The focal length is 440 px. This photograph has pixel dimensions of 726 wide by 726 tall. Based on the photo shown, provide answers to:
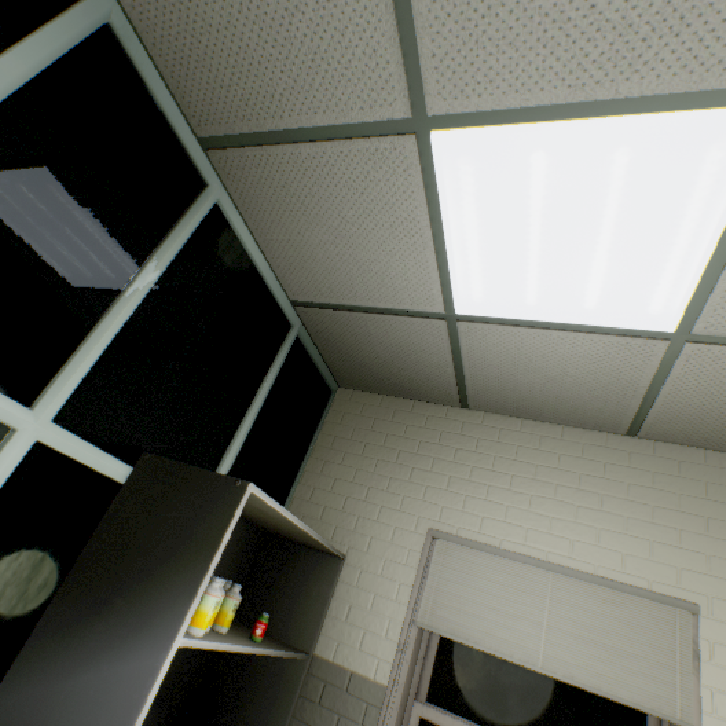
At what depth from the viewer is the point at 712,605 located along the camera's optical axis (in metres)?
2.12

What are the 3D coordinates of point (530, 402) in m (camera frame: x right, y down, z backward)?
(1.03, 0.25, -2.71)

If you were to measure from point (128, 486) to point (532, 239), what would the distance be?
1866 mm

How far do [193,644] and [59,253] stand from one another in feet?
4.48

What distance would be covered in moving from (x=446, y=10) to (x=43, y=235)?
1391 mm

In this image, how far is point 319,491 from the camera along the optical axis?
118 inches

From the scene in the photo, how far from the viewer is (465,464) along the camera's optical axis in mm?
2850

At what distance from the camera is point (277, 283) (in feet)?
8.40

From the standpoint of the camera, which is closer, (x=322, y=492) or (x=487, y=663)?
(x=487, y=663)

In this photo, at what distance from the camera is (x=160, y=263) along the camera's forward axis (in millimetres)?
1813

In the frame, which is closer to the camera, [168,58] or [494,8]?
[494,8]

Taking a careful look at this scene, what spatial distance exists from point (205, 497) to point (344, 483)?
149 centimetres

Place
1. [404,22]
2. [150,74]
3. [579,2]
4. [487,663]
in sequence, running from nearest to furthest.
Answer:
[579,2]
[404,22]
[150,74]
[487,663]

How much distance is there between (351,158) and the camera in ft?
5.62

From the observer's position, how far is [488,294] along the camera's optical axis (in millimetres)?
2067

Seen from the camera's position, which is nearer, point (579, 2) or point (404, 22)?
point (579, 2)

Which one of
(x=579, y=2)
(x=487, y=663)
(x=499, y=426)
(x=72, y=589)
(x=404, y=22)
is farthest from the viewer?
(x=499, y=426)

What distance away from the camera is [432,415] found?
311 centimetres

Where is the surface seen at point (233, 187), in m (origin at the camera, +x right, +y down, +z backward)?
(-0.60, -0.80, -2.05)

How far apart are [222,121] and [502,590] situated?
2.61 m

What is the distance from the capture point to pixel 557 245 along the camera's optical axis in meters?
1.72

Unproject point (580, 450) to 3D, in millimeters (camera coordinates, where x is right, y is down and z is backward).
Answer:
(1351, 545, -2709)

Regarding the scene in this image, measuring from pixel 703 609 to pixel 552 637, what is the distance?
738 mm
